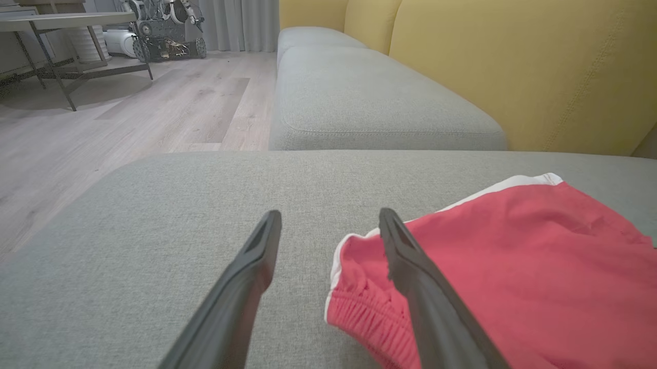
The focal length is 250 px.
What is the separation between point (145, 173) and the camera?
306 millimetres

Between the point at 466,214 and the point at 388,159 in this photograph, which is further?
the point at 388,159

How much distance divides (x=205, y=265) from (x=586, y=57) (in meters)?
0.736

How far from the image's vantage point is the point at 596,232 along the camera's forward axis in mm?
205

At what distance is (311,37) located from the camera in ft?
5.419

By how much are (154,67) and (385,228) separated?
297.4cm

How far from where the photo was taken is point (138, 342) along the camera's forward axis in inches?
5.82

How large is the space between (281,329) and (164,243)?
131 mm

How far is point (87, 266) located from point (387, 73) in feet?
2.837

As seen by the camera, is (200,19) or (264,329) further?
(200,19)

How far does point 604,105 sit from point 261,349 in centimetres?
75.2

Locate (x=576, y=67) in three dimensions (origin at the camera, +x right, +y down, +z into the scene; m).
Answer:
(0.501, -0.258, 0.478)

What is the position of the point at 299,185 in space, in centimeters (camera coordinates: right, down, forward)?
(-3.2, -1.1, 28.1)

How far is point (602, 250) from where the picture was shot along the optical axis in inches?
7.13

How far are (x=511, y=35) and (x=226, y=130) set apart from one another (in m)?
1.179

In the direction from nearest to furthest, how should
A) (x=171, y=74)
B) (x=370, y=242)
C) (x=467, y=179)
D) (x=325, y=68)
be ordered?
(x=370, y=242) → (x=467, y=179) → (x=325, y=68) → (x=171, y=74)

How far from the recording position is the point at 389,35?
1.394 m

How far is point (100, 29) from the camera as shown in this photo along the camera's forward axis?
7.173 feet

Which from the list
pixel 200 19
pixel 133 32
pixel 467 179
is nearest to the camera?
pixel 467 179

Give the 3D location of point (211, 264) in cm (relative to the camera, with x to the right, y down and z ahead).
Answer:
(-9.1, 5.4, 19.4)

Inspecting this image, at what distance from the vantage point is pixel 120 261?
196mm

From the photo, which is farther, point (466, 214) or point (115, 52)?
point (115, 52)

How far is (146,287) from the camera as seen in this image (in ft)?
0.583
